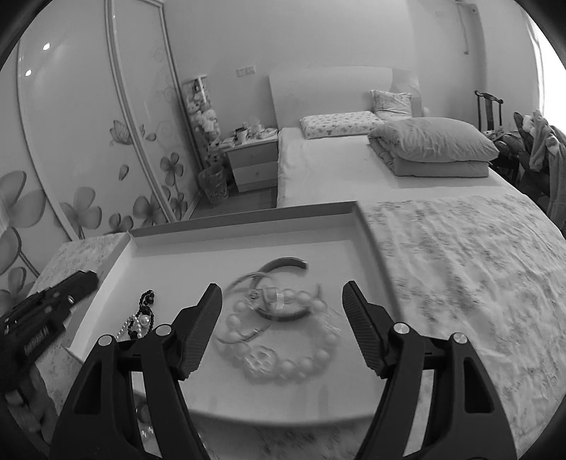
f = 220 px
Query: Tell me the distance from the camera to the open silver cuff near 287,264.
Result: Its depth is about 0.216 m.
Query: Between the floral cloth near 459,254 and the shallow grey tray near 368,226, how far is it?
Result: approx 0.118 m
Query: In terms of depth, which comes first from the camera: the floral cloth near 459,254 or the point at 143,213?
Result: the floral cloth near 459,254
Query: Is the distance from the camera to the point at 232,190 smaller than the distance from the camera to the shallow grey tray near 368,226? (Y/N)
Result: N
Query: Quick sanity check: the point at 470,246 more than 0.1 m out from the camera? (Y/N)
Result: Y
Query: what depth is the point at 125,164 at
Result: Around 1.088 m.
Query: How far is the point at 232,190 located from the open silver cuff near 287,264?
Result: Estimated: 1.950 m.
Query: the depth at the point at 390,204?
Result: Maybe 0.276 m.
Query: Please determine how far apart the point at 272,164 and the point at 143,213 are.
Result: Around 1.120 m, point to point.
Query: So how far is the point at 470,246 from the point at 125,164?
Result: 1.585 m
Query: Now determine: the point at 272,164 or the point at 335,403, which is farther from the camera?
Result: The point at 272,164 lies farther out.
